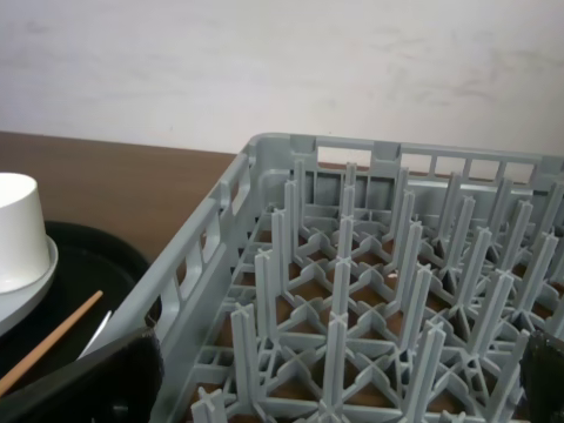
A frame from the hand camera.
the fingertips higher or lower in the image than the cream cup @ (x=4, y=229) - Lower.
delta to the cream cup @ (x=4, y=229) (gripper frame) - Left by 25.8 cm, then down by 6.2 cm, then forward by 18.2 cm.
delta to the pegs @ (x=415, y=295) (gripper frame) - Right by 5.1 cm, then down by 9.4 cm, then forward by 14.7 cm.
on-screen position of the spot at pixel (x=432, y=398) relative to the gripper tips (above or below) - Below.
